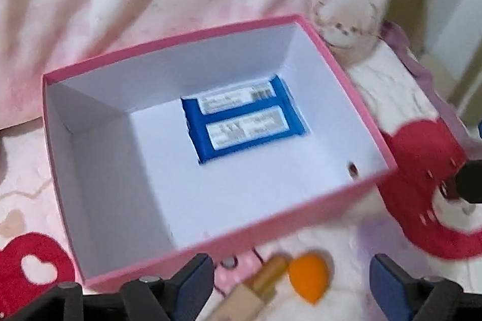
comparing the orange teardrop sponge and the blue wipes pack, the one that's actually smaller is the orange teardrop sponge.
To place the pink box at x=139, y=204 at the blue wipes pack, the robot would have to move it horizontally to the right in the image.
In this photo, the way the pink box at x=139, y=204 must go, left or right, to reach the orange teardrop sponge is right.
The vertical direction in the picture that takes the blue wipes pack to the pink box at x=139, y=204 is down.
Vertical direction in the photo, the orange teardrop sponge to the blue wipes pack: up.
